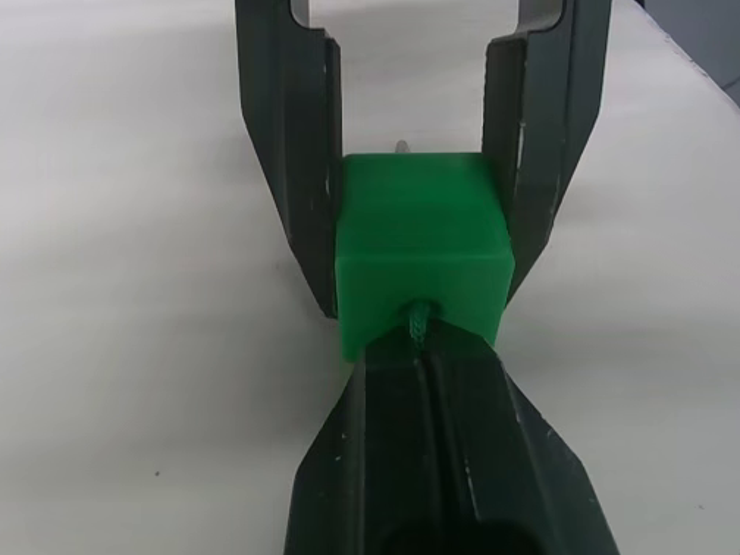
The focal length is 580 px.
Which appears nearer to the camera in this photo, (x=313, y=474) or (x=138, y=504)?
(x=313, y=474)

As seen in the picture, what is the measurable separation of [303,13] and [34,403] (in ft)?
0.281

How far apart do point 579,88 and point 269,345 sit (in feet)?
0.233

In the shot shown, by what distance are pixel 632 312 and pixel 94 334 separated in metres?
0.109

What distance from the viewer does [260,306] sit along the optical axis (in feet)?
0.393

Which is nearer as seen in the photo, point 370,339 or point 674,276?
point 370,339

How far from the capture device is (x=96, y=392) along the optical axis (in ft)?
0.355

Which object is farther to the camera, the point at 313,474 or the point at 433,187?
the point at 433,187

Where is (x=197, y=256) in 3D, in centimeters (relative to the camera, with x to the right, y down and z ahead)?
(-3.9, -0.5, 13.1)

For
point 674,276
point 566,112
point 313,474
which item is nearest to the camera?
point 313,474

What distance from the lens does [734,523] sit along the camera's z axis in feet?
0.295

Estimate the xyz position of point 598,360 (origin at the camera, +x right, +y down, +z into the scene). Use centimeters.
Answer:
(4.3, 1.6, 10.9)

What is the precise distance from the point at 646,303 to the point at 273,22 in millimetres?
88

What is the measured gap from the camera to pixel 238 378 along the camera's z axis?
10.9cm

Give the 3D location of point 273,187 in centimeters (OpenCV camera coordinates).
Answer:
(-1.6, -1.5, 9.8)

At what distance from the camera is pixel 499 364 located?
0.083 m

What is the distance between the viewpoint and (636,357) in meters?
0.109

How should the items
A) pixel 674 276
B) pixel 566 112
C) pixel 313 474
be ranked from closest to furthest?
pixel 313 474 → pixel 566 112 → pixel 674 276

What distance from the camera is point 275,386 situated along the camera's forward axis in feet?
0.351

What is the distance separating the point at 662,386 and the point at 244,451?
0.251 ft

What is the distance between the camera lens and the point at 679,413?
102mm

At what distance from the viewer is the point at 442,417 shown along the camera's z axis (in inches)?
2.85

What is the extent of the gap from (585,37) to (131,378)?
9.8 cm
